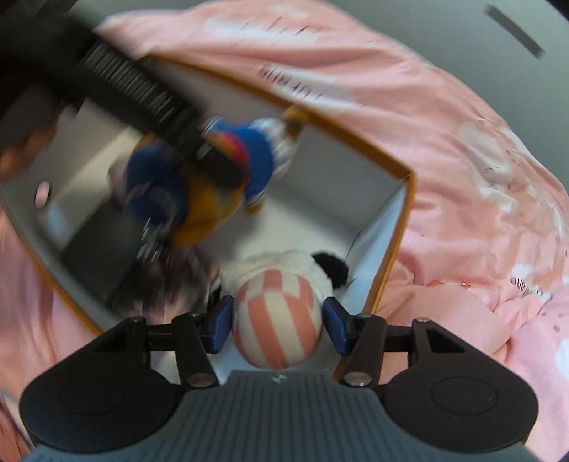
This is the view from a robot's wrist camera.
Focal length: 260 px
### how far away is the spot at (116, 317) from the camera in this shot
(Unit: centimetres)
17.7 cm.

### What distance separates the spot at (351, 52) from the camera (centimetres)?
Roughly 35.0 cm from the viewpoint.

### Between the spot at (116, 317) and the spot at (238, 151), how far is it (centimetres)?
It's about 15.7 cm.

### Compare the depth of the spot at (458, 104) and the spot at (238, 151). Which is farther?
I think the spot at (458, 104).

